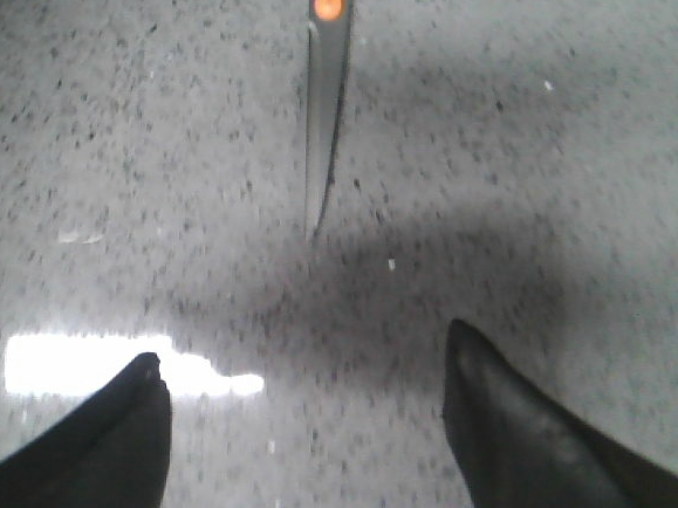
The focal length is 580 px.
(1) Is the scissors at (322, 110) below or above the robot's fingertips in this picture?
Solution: above
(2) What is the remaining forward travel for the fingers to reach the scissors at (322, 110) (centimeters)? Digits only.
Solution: 11.2
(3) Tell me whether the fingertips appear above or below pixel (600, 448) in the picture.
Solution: above
